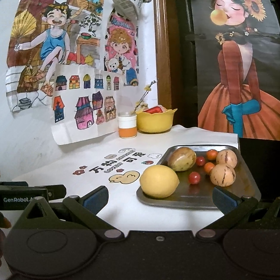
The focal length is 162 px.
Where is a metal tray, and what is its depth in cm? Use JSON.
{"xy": [248, 172], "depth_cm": 28.6}
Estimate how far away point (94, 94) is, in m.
0.53
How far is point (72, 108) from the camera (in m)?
0.47
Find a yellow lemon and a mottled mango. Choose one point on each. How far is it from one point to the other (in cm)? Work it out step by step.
Yellow lemon: at (159, 181), depth ≈ 24.6 cm
Mottled mango: at (181, 159), depth ≈ 34.0 cm
Offset in the image plane ≈ 5.5 cm
Depth offset = 34.0 - 24.6 = 9.4 cm
Straight-line distance = √(offset in the image plane² + depth offset²) = √(5.5² + 9.4²) = 10.9 cm
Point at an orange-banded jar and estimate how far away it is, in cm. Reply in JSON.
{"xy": [127, 125], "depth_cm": 66.1}
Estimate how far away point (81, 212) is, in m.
0.07
